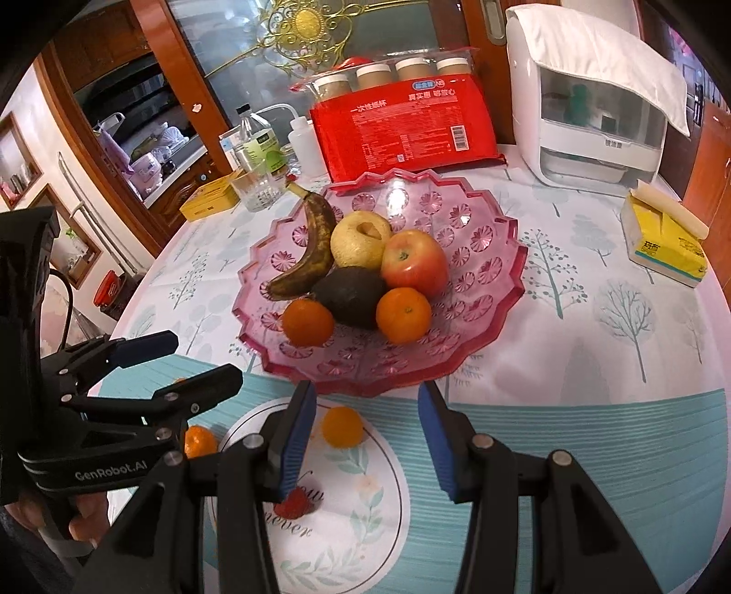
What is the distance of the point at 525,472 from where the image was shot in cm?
6.3

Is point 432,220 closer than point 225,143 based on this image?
Yes

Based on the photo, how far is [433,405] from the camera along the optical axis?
0.309ft

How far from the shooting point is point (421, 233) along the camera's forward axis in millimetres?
247

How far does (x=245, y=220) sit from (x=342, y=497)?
19.75 inches

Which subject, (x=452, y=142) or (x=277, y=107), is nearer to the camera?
(x=452, y=142)

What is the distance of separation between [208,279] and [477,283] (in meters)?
0.407

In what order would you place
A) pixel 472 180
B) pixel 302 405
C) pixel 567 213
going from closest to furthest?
pixel 302 405 < pixel 567 213 < pixel 472 180

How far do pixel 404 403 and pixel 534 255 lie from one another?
0.222 m

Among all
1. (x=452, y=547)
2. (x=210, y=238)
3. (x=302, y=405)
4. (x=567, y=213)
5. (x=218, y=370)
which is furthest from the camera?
(x=210, y=238)

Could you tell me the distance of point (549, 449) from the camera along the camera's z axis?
17.0 cm

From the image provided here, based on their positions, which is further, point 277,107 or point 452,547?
point 277,107

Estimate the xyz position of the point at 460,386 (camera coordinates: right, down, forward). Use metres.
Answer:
(0.081, 0.062, 0.224)

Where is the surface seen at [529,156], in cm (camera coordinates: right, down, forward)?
(25.5, -24.6, 32.9)

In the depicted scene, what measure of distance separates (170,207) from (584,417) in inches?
68.01

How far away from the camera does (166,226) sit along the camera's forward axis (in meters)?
1.145

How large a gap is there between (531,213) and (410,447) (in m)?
0.327

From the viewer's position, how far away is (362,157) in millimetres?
383

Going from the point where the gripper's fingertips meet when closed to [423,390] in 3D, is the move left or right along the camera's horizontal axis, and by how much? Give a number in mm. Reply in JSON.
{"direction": "right", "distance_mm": 22}

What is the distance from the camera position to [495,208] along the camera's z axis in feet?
0.790

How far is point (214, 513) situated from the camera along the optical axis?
201 millimetres

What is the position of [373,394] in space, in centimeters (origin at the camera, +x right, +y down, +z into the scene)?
(0.5, 5.0, 16.8)

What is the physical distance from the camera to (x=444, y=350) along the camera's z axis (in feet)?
0.625

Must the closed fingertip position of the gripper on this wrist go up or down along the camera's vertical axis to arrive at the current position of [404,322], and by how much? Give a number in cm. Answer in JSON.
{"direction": "up", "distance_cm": 3.0}

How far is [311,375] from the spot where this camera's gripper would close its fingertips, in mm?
72

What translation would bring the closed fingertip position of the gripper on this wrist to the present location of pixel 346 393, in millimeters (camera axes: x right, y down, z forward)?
(-14, 15, 46)

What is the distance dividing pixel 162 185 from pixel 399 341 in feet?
5.139
